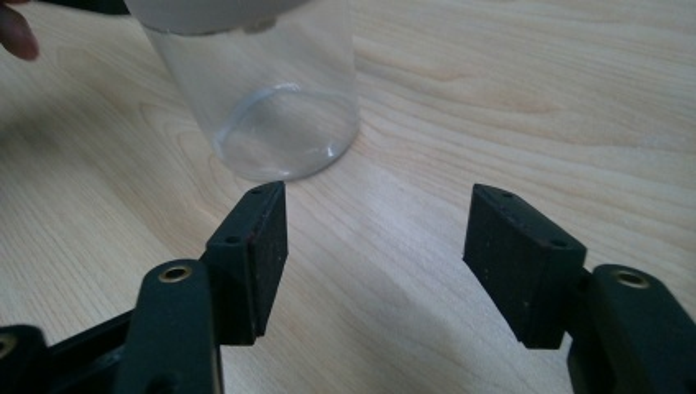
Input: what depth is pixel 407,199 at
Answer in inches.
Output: 6.1
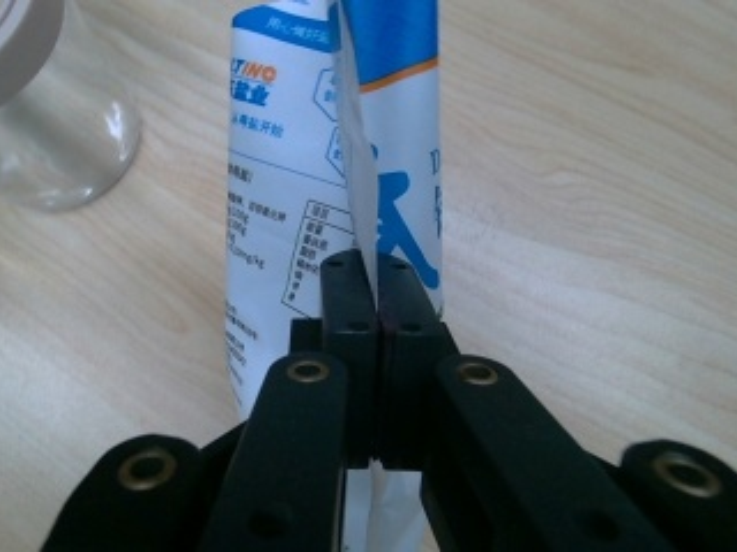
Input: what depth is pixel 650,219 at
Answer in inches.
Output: 9.5
